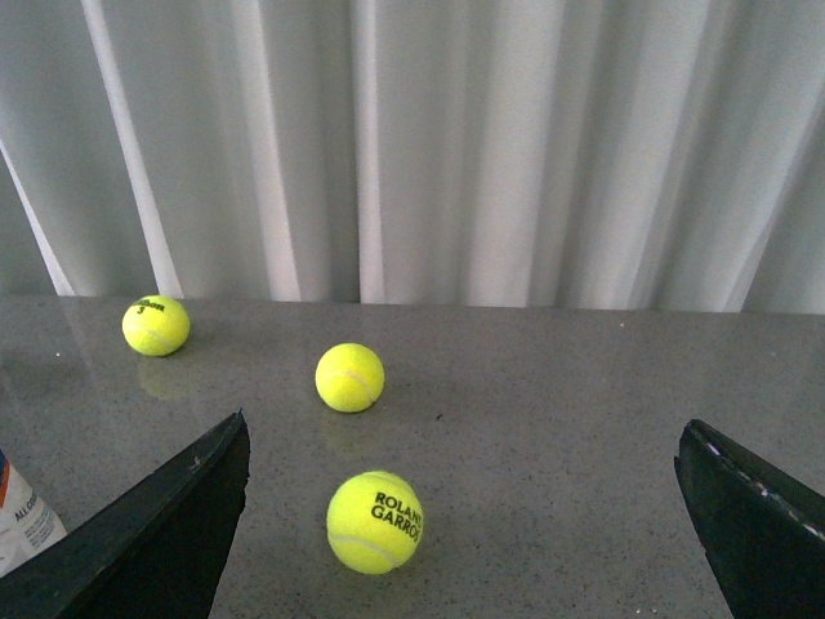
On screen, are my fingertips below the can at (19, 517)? No.
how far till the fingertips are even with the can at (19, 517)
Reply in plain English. 5.1 inches.
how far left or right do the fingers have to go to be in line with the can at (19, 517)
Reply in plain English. It's 9.7 inches left.
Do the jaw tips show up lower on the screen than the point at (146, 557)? No.
